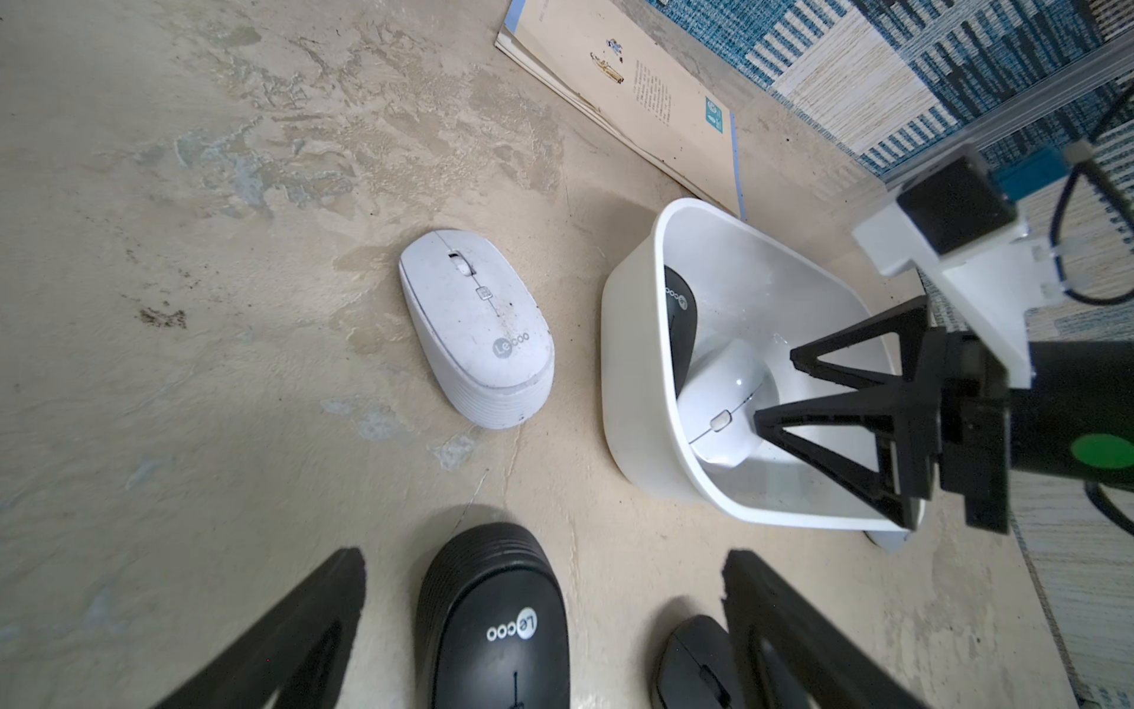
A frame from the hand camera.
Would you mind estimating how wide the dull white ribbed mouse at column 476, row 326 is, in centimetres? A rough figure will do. 6 centimetres
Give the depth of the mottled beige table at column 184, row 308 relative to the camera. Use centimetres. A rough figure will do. 15 centimetres
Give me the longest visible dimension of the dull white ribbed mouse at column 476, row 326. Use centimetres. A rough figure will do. 10 centimetres
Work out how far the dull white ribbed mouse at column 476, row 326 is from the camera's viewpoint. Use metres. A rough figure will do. 0.18 metres
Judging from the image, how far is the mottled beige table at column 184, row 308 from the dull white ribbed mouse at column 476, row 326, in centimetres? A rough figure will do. 11 centimetres
